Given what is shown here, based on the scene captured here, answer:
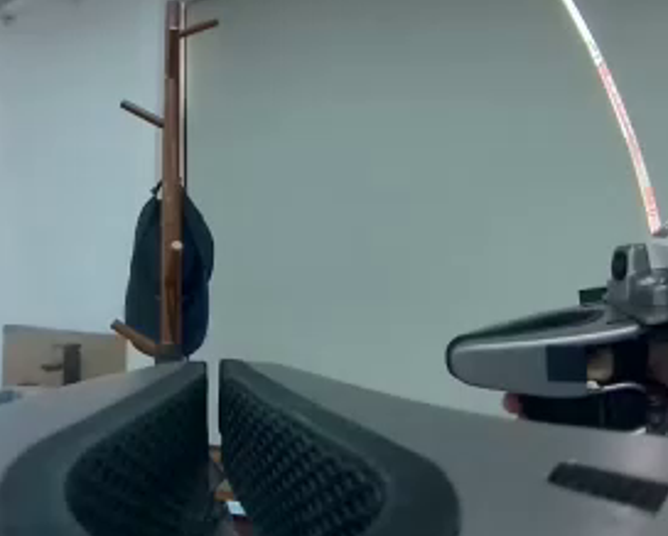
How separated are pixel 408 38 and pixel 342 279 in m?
1.066

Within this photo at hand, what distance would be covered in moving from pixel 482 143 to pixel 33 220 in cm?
185.3

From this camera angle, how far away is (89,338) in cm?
108.3

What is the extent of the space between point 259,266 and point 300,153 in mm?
478

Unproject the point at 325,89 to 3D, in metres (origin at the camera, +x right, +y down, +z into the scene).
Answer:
(-0.006, -0.735, 1.457)

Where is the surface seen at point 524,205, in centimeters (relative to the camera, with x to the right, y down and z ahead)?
(71.2, -20.6, 139.0)

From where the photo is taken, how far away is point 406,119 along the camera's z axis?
1436 mm

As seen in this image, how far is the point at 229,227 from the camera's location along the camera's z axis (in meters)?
1.409

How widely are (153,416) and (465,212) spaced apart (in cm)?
143.5

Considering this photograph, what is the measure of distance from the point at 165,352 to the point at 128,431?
530mm

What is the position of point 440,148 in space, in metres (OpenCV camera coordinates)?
(0.424, -0.438, 1.420)

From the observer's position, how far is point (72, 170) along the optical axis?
120.9 cm

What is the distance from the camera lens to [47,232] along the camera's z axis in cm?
118.6

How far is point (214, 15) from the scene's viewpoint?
150.7 cm

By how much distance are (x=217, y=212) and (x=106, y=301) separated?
549 mm

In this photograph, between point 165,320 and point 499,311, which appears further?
point 499,311

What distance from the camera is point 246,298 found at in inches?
54.61

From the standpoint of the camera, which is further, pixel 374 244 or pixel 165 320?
pixel 374 244

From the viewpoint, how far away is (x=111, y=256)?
1.157 m

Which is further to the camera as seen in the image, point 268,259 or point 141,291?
point 268,259

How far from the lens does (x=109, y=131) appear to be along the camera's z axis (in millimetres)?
1217
